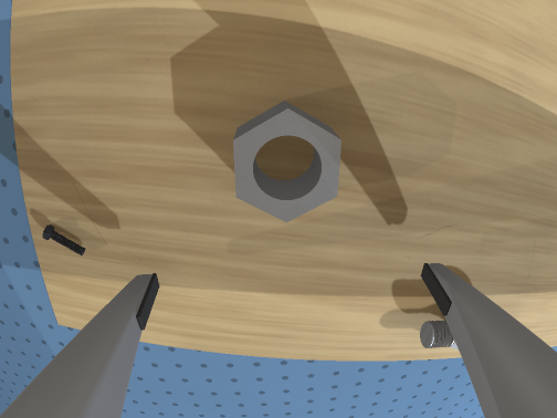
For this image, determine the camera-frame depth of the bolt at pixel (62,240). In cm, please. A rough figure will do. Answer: 12cm, roughly.
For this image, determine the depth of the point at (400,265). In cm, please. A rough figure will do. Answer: 14cm, roughly.
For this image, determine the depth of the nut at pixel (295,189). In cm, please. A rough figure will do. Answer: 11cm, roughly.
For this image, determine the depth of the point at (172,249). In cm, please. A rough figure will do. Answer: 13cm, roughly.
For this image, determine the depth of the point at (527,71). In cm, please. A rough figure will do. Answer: 10cm, roughly.
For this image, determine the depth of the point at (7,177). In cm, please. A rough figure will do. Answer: 11cm, roughly.
